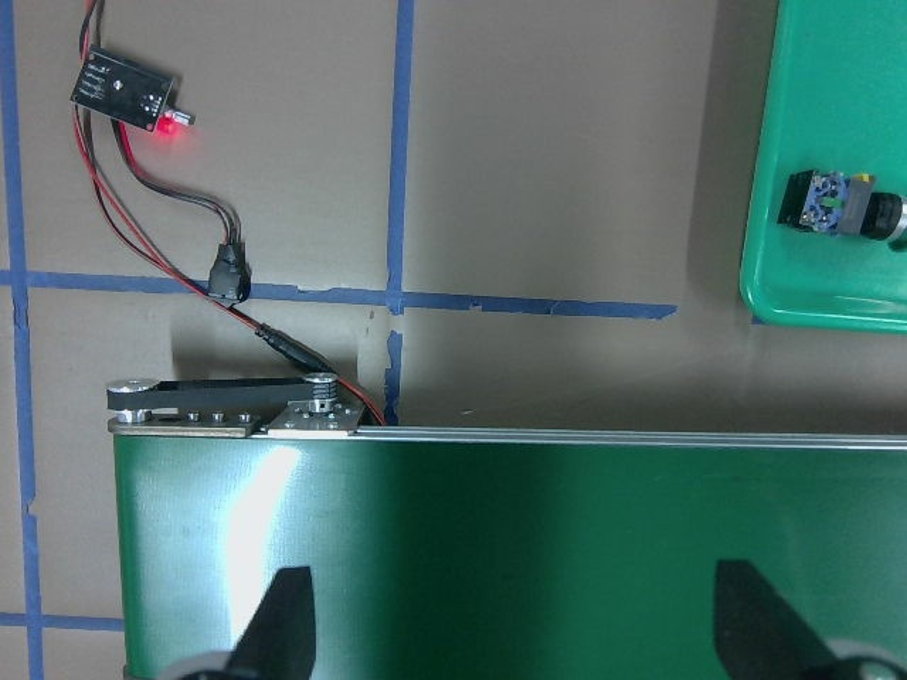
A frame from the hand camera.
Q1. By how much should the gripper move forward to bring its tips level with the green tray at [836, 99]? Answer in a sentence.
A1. Moving straight along its axis, the tool tip reaches the level of the green tray at [836, 99] after 280 millimetres.

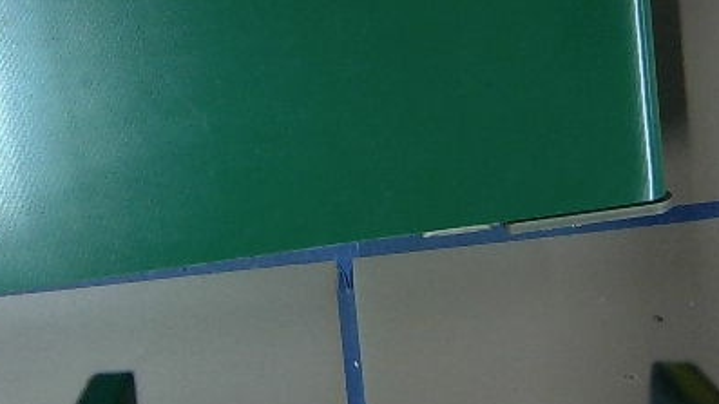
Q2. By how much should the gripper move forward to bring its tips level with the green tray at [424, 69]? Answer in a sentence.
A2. Moving straight along its axis, the tool tip reaches the level of the green tray at [424, 69] after 233 millimetres.

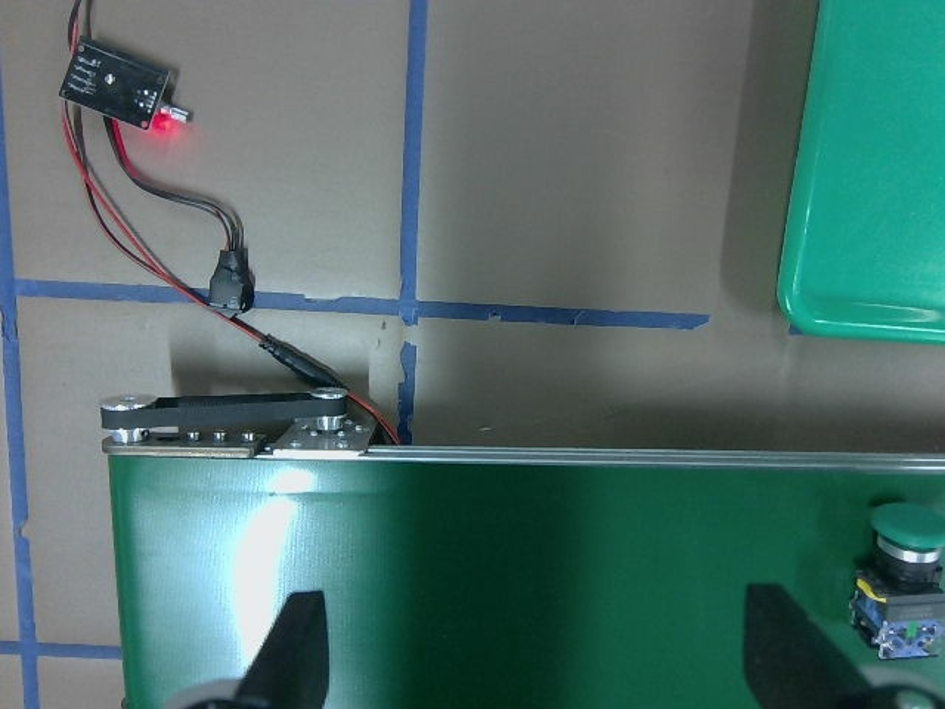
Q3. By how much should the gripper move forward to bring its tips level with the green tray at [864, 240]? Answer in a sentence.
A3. Moving straight along its axis, the tool tip reaches the level of the green tray at [864, 240] after 272 millimetres.

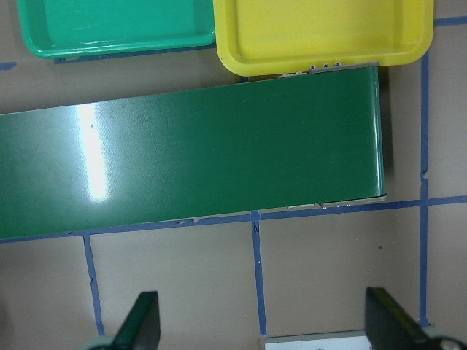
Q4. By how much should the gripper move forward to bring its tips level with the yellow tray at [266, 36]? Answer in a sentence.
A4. Moving straight along its axis, the tool tip reaches the level of the yellow tray at [266, 36] after 307 millimetres.

